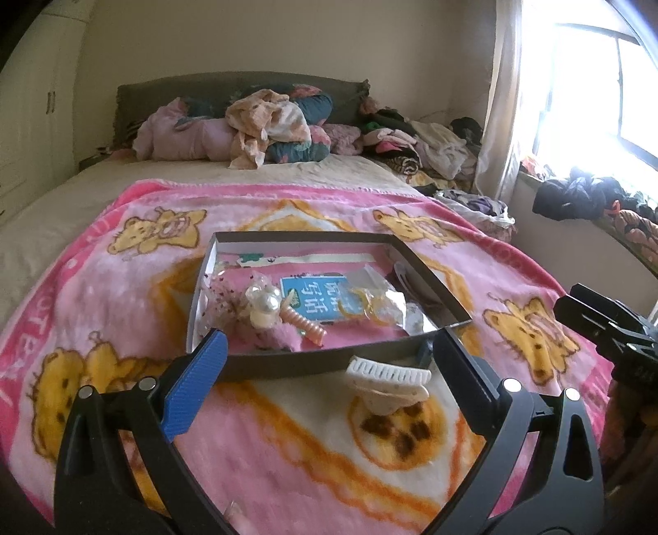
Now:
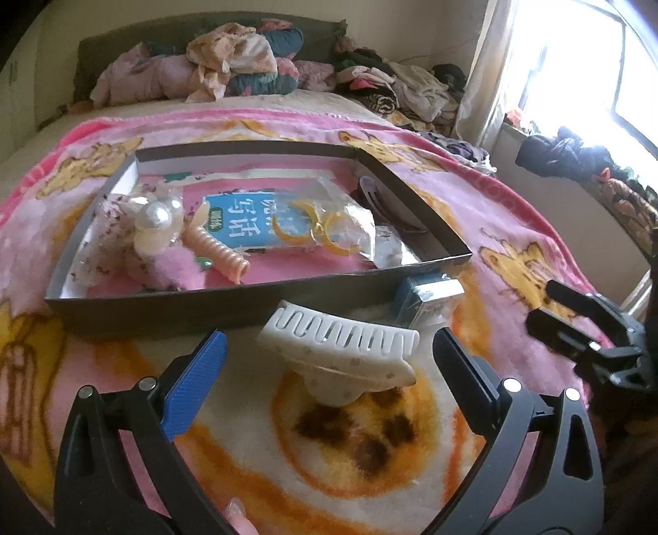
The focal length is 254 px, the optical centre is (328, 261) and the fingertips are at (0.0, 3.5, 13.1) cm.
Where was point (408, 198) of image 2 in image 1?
[429, 278]
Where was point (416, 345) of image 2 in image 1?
[429, 378]
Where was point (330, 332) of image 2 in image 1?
[382, 372]
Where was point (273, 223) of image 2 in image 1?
[338, 305]
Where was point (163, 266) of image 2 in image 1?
[279, 336]
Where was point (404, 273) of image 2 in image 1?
[424, 336]
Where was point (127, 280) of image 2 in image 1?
[240, 341]
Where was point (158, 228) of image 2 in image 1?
[273, 311]
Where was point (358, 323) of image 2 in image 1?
[397, 367]
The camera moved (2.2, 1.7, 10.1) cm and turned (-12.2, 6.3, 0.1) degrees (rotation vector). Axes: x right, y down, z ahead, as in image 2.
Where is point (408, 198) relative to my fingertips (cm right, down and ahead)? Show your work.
Match in image 1: (429, 278)
Lens distortion: too large to triangulate
Depth by eye ≈ 25.2 cm
Right of the camera ≈ 8.4 cm
Down from the camera ≈ -6.6 cm
From the fingertips = (right, down, depth) - fingertips = (8.4, -6.6, 25.2) - (0.0, 3.5, 13.1) = (8.4, -10.1, 12.1) cm
Between the fingers? no
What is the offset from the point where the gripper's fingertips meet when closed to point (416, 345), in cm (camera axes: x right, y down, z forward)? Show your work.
Match in image 1: (429, 378)
Lens distortion: too large to triangulate
Depth by eye ≈ 11.1 cm
Right of the camera ≈ 4.2 cm
Down from the camera ≈ 4.0 cm
From the fingertips = (right, down, depth) - fingertips = (4.2, 4.0, 11.1) - (0.0, 3.5, 13.1) = (4.2, 0.5, -2.0) cm
Between the fingers? maybe
